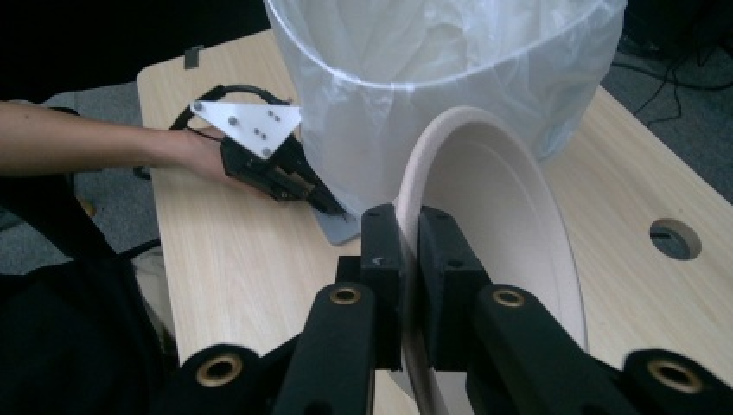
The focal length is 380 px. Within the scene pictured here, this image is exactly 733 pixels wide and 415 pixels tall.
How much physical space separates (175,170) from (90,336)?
0.208 metres

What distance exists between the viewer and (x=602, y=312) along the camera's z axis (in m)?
0.362

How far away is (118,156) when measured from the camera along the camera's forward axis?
38.4 cm

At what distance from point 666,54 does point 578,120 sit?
1566mm

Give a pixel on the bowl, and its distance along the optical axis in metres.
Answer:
(503, 208), 0.199 metres

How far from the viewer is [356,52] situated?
1.176 feet

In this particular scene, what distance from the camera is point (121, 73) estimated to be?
123.6 centimetres

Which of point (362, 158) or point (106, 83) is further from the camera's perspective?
point (106, 83)

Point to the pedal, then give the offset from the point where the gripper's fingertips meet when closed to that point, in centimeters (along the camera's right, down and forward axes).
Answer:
[341, 227], offset (-3.6, 1.5, 29.9)

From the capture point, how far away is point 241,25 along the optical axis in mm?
1258

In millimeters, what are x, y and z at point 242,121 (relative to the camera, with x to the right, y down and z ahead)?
(-101, -70, 308)

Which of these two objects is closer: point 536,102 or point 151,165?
point 536,102

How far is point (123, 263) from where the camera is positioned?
505 mm

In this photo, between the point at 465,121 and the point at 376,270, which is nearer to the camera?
the point at 376,270

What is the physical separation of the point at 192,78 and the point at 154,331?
0.358 meters

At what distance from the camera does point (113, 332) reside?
0.422 meters

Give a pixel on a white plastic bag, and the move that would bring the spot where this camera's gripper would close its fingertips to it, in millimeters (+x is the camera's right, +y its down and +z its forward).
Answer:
[450,78], offset (34, -72, 78)

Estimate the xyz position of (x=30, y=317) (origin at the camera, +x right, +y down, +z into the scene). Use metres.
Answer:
(-0.353, 0.116, 0.392)

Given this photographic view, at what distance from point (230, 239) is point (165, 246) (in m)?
0.075

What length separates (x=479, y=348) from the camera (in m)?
0.071
